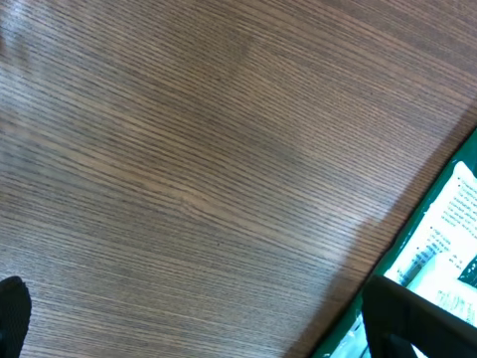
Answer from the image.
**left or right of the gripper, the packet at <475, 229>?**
Right.

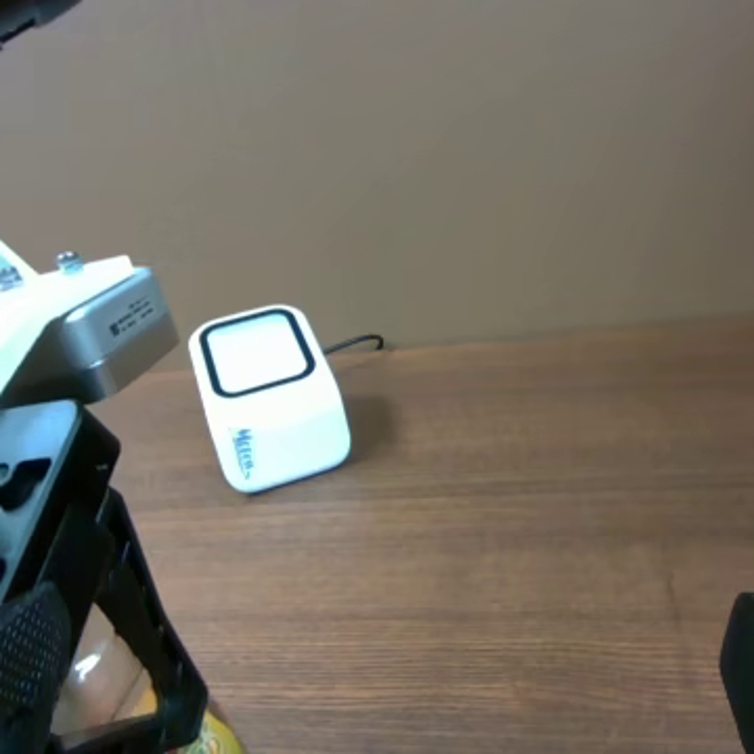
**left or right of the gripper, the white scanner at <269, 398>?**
Left.

